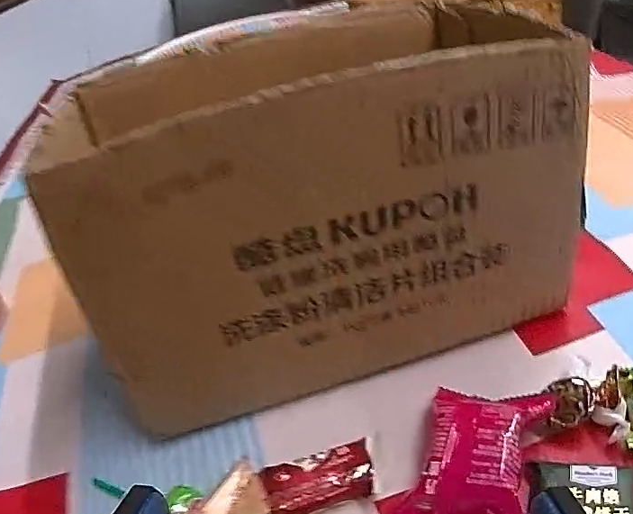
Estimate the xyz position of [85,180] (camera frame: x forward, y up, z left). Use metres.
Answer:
(0.180, 0.029, 0.080)

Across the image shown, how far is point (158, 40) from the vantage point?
186.3 centimetres

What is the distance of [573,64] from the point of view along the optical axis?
0.201 metres

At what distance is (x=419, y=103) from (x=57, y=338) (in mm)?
287

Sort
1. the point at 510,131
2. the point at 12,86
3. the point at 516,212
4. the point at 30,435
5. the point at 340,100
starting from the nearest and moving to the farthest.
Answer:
1. the point at 340,100
2. the point at 510,131
3. the point at 516,212
4. the point at 30,435
5. the point at 12,86

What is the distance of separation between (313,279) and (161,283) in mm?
61

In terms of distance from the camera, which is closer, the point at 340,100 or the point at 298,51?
the point at 340,100

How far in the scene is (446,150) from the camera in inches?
8.25

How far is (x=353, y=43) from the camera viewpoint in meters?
0.319

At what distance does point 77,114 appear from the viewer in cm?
28.7

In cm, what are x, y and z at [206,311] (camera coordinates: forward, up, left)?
(22.2, -2.2, 4.5)

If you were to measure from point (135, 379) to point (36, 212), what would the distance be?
88 millimetres

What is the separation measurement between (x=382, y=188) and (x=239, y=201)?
54 mm

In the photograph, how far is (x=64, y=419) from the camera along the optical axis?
0.944 ft

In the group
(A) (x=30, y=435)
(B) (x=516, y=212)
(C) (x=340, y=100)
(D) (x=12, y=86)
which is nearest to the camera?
(C) (x=340, y=100)

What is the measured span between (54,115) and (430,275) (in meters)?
0.195

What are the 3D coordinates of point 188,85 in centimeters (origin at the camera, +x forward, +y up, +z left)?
(30.8, 10.2, 7.4)

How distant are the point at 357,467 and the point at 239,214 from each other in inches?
4.37

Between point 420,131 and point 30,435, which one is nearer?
point 420,131

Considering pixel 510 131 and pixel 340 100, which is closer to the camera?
pixel 340 100

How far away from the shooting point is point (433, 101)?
0.646 feet

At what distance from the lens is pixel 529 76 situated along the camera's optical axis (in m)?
0.199

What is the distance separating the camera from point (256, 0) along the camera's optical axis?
163.5 centimetres
